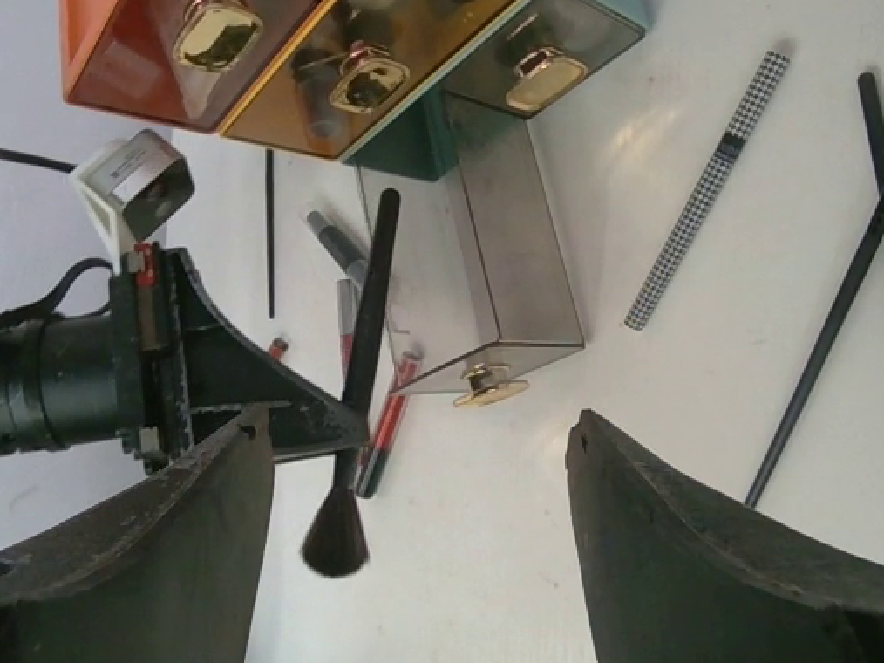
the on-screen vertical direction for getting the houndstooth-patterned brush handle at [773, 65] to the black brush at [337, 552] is down
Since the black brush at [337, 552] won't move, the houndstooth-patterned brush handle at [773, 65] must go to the left in the image to meet it.
